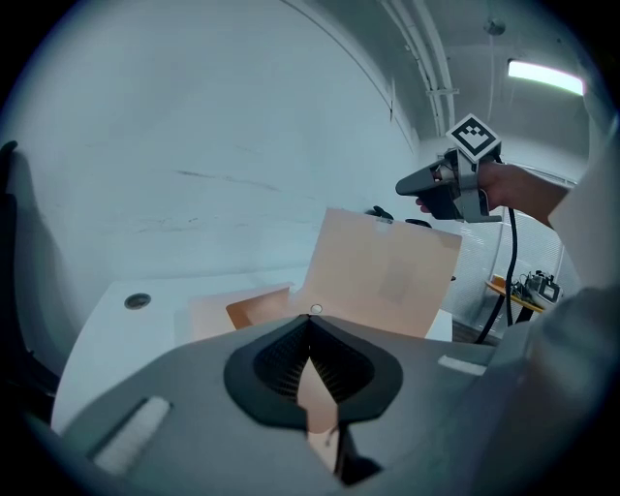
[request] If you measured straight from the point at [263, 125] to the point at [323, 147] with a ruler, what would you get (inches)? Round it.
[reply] 12in
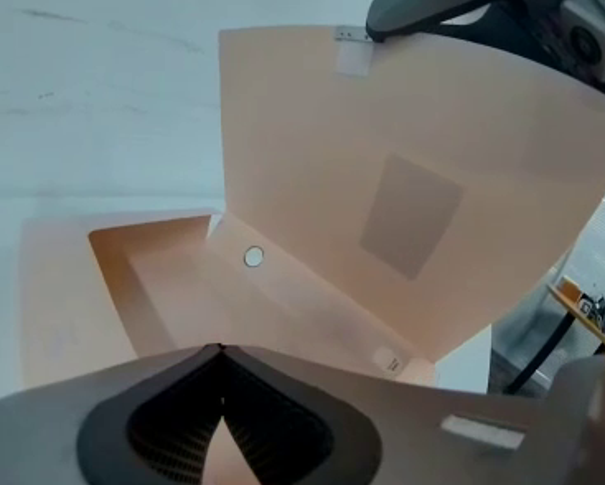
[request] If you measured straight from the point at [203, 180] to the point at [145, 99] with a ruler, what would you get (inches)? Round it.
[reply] 9in
